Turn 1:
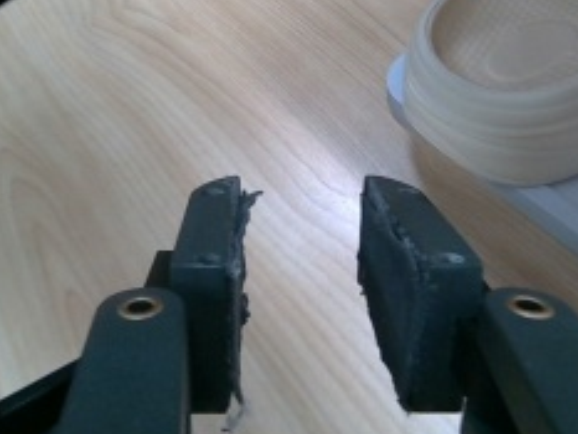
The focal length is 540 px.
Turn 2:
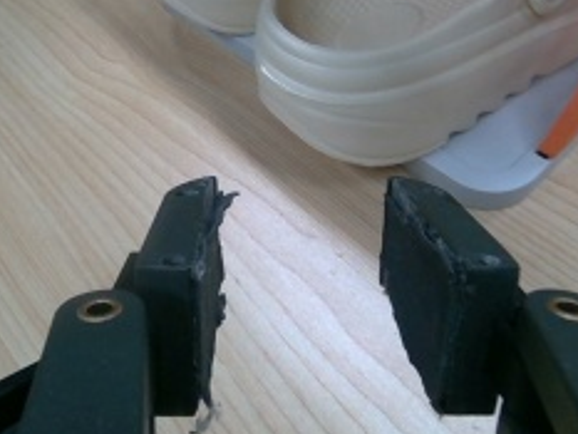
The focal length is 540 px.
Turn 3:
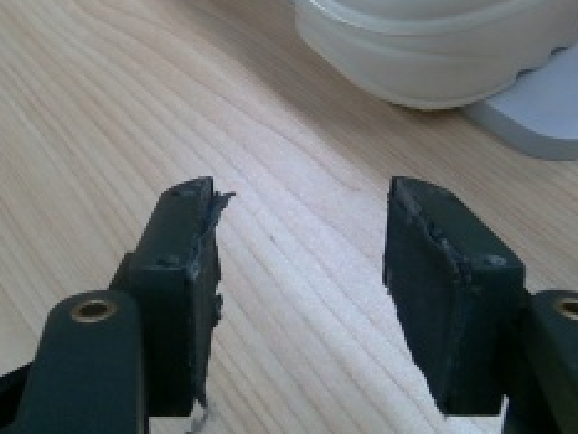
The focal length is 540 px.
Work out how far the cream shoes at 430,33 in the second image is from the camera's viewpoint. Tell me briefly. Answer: Somewhere near 7.0 in.
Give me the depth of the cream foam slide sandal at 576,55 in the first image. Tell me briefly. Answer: Estimated at 8.1 in.
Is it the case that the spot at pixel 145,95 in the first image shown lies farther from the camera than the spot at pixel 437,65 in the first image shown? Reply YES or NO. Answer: YES
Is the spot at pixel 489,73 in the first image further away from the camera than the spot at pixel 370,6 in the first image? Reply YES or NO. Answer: NO
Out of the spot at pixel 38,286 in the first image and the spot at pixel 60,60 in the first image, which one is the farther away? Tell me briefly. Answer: The spot at pixel 60,60 in the first image is the farther one.
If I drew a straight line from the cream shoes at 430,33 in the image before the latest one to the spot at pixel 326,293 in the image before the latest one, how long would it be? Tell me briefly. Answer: About 3.9 in.
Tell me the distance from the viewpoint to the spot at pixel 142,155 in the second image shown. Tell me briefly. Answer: Looks like 9.9 in.
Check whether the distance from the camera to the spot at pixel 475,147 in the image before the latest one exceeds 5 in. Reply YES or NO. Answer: YES
